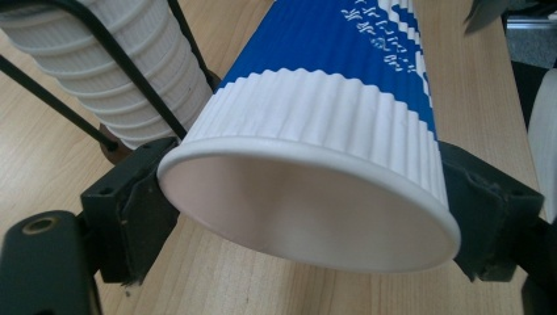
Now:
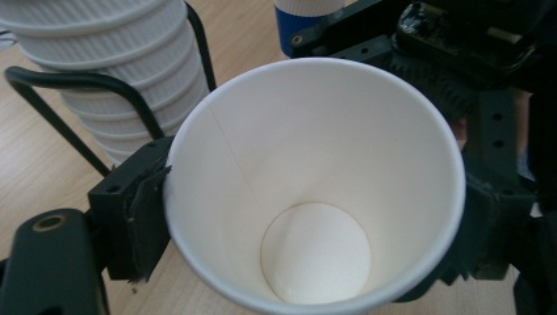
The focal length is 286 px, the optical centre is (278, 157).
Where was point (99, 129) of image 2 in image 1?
[63, 66]
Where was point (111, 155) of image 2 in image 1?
[88, 101]
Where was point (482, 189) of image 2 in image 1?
on the gripper
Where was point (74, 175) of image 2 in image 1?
[65, 145]
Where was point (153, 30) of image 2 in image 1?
out of view
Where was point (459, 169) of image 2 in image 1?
moved
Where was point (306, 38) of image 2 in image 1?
moved
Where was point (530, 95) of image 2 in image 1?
out of view
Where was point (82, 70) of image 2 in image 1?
out of view
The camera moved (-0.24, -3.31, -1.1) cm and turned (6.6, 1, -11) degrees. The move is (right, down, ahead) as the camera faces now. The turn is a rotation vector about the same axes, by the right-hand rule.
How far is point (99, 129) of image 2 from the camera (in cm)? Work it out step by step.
Same point in image 1: (63, 66)
Lens distortion: small
With the camera's turn undone = (63, 66) rotated by (-6.6, -1, 11) degrees = (81, 62)
Shift in y = 62 - 129 = -67 px
Pixels from centre = 62 - 157 = -95 px
Depth = (focal length * move down - pixels from centre * move ahead) / shift = (286 * (-3.31) - (-95) * (-1.1)) / (-67) = (-946.66 - 104.5) / (-67) = -1051.16 / (-67) = 15.7 cm
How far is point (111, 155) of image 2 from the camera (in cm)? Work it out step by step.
Same point in image 1: (88, 101)
Lens distortion: small
With the camera's turn undone = (88, 101) rotated by (-6.6, -1, 11) degrees = (96, 99)
Shift in y = 99 - 155 = -56 px
Pixels from centre = 99 - 157 = -58 px
Depth = (focal length * move down - pixels from centre * move ahead) / shift = (286 * (-3.31) - (-58) * (-1.1)) / (-56) = (-946.66 - 63.8) / (-56) = -1010.46 / (-56) = 18.0 cm
